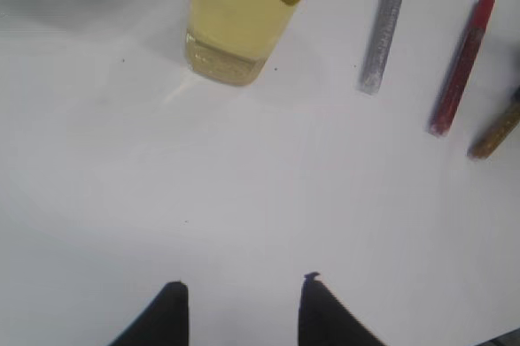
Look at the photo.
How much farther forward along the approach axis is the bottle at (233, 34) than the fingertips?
18.7 centimeters
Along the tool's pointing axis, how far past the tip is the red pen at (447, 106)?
25.9 centimeters
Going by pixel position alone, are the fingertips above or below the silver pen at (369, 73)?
Below
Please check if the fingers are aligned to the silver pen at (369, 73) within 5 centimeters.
No
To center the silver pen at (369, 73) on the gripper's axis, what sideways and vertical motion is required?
Right by 10.3 centimeters / up by 4.1 centimeters
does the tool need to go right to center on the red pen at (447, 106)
Yes
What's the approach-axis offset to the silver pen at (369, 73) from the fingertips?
26.4 centimeters
